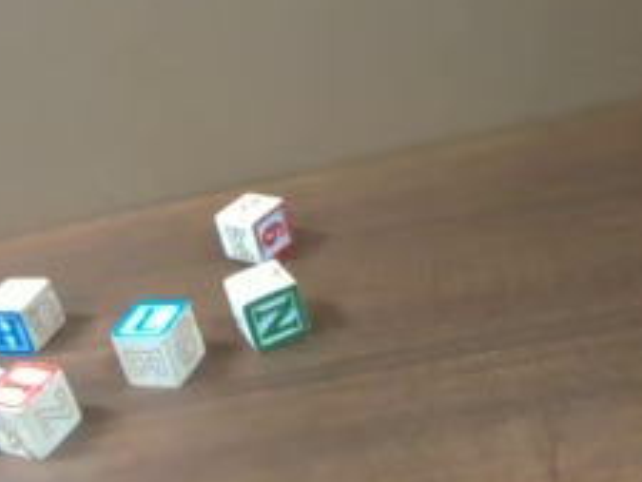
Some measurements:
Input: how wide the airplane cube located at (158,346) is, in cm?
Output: Maybe 4.0cm.
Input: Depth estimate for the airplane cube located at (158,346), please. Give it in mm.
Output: Close to 435mm.
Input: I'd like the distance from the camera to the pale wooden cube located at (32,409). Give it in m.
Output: The depth is 0.411m.
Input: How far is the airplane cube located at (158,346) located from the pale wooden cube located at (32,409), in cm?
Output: 6.1cm
